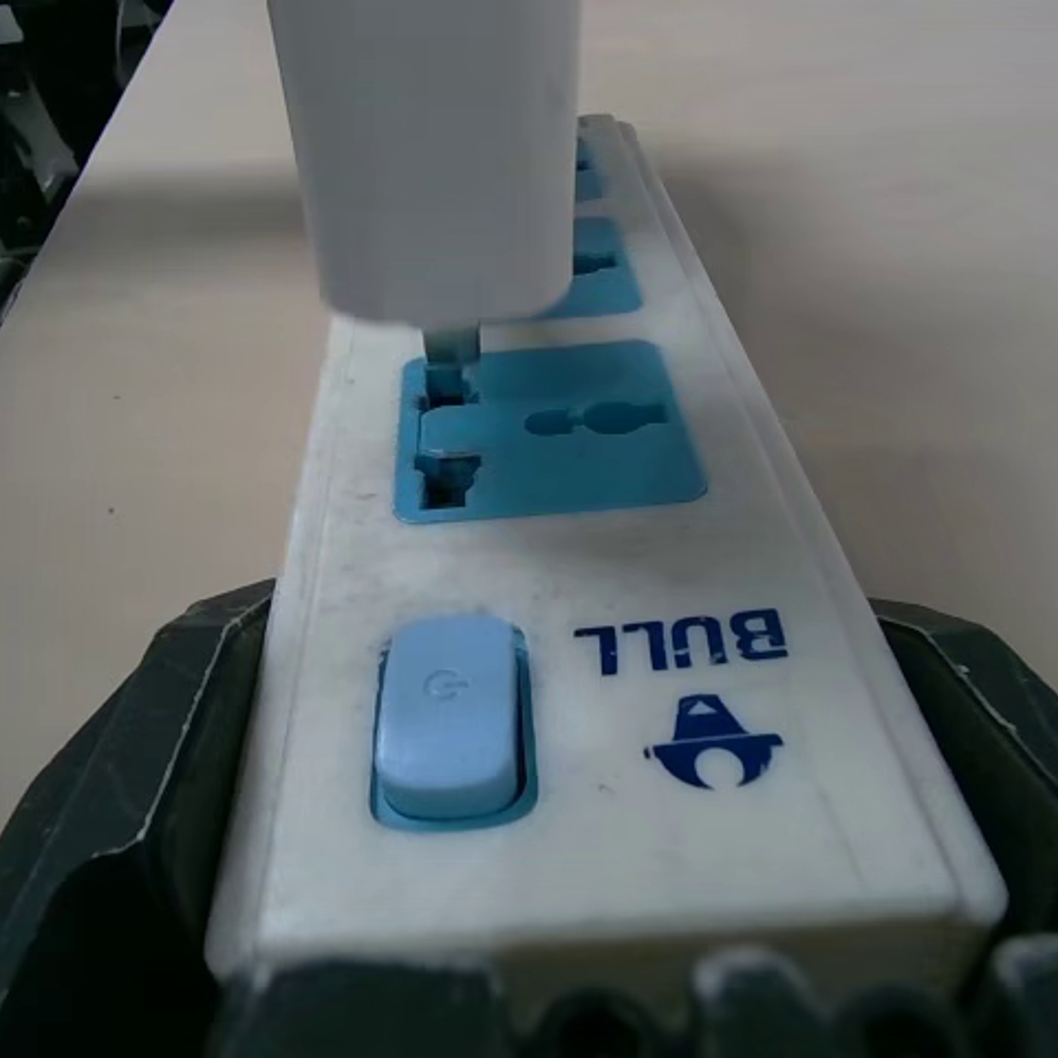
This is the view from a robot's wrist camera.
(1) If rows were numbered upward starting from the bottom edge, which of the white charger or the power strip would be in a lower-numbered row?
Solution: the power strip
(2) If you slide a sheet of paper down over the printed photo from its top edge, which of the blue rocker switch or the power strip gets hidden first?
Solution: the power strip
